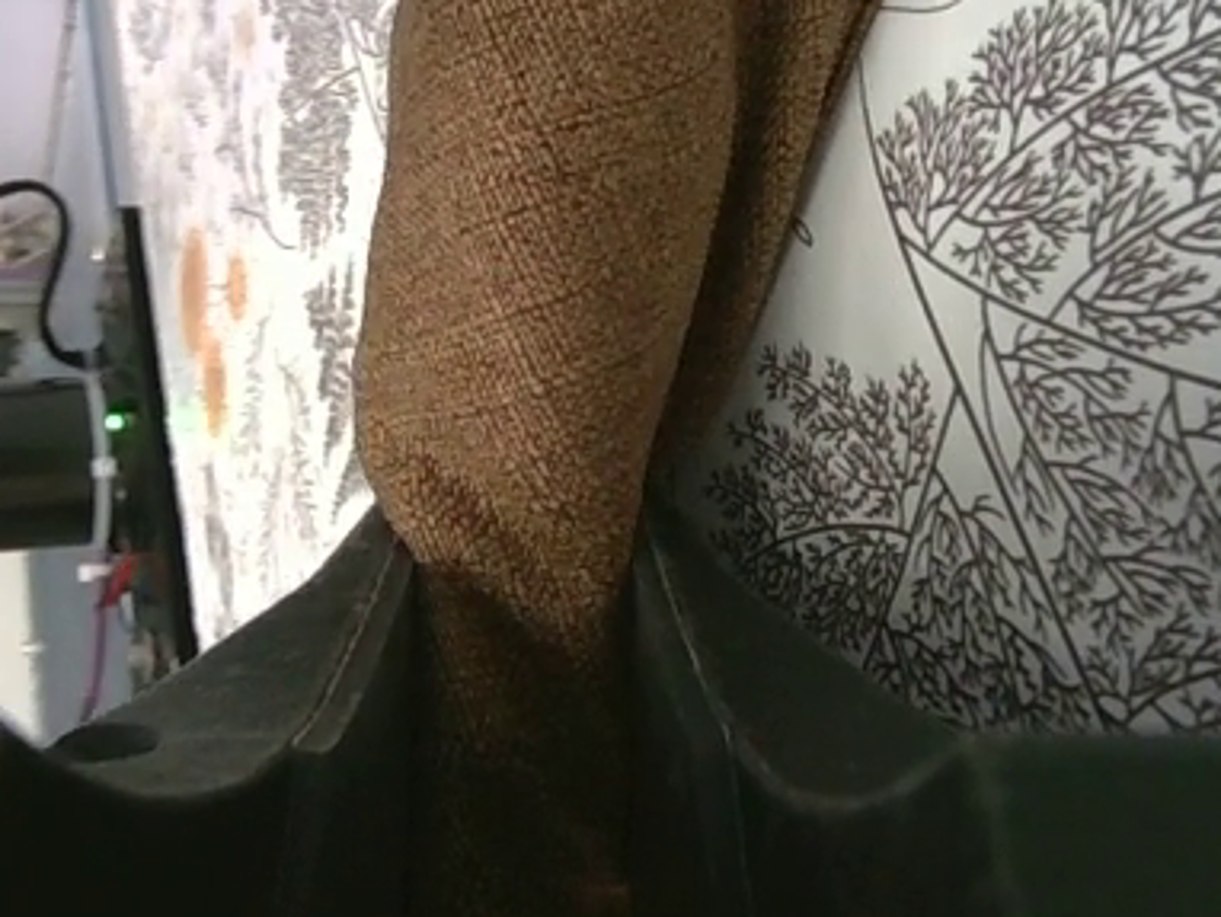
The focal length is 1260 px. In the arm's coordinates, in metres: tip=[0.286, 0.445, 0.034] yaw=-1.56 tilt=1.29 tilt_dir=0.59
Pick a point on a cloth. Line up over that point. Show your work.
Cloth: pixel (615, 68)
Where the gripper would land: (646, 497)
Gap right in the picture ~ 0.041 m, after correcting for the viewing angle (in raw pixels, the point is left of the landing spot)
Gap up in the picture ~ 0.040 m
Picture right, in the arm's axes = (cos(yaw), sin(yaw)) = (cos(-1.56), sin(-1.56)) = (0.011, -1.000)
Picture up, in the arm's axes = (-sin(yaw), cos(yaw)) = (1.000, 0.011)
Move = gap right * picture right + gap up * picture up = 0.041 * (0.011, -1.000) + 0.040 * (1.000, 0.011) = (0.040, -0.041) m
New position = tip + move = (0.286, 0.445) + (0.040, -0.041) = (0.326, 0.404) m
Length of the move = sqrt(0.040**2 + (-0.041)**2) = 0.057 m
Lined up before moving (within 0.02 m)? 0.057 >= 0.02, so no
